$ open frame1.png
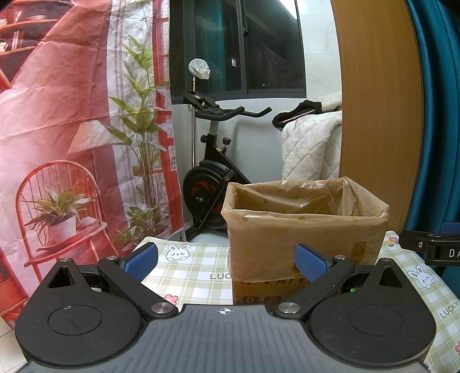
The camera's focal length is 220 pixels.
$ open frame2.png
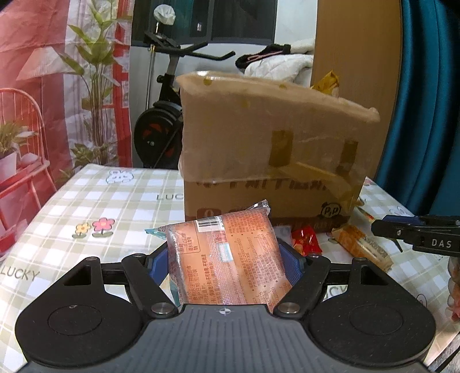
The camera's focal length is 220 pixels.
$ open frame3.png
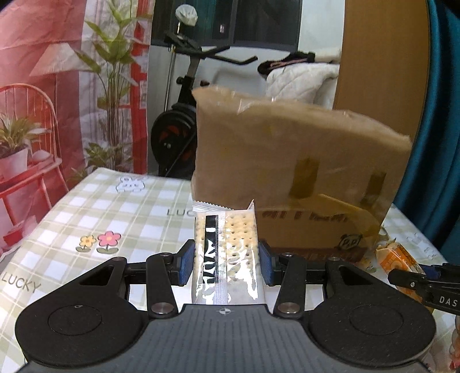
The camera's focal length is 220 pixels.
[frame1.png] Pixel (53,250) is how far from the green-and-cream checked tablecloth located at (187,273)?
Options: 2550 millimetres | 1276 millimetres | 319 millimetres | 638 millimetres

638 millimetres

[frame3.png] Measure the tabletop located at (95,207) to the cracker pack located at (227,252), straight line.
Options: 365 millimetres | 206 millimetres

365 millimetres

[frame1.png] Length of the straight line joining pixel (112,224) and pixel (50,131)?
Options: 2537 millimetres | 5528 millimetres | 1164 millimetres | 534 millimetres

534 millimetres

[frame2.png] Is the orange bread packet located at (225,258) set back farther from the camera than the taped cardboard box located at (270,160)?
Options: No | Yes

No

